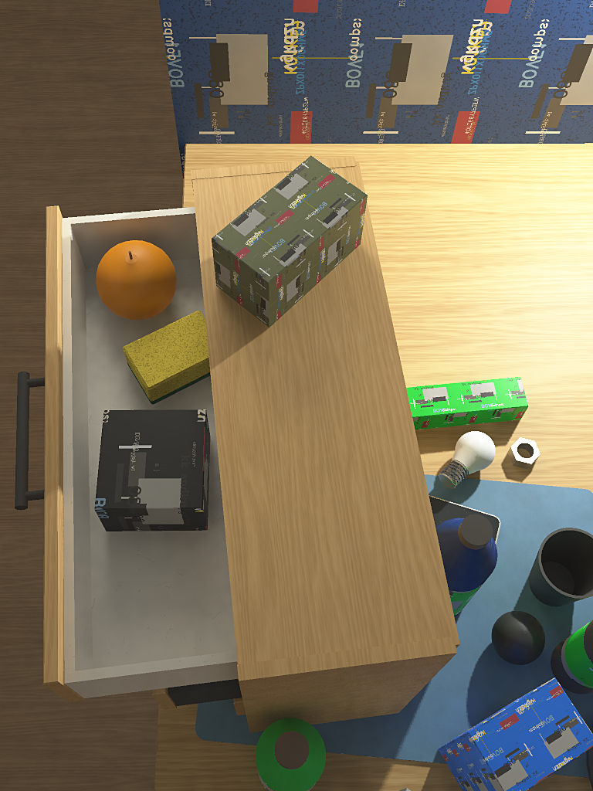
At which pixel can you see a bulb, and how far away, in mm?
[468,458], 1029 mm

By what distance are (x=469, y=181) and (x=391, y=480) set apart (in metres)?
0.72

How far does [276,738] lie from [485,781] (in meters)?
0.20

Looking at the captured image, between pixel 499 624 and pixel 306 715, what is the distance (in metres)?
0.24

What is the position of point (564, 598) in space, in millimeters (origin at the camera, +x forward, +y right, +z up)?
(924, 288, -217)

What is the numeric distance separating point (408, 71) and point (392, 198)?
17.6 cm

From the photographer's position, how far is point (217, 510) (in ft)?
2.60

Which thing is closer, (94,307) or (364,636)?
(364,636)

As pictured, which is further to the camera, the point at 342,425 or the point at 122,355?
the point at 122,355

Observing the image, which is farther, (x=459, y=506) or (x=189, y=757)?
(x=459, y=506)

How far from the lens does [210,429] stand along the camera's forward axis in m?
0.83

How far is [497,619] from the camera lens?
0.95 metres

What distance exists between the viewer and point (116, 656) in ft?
2.39

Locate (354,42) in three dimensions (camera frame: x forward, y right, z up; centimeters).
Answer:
(114.5, 7.7, 46.8)

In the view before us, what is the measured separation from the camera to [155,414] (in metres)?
0.77

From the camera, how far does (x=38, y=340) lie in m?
2.20

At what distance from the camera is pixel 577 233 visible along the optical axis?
1242 millimetres

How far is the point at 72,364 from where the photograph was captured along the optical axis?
0.78 meters
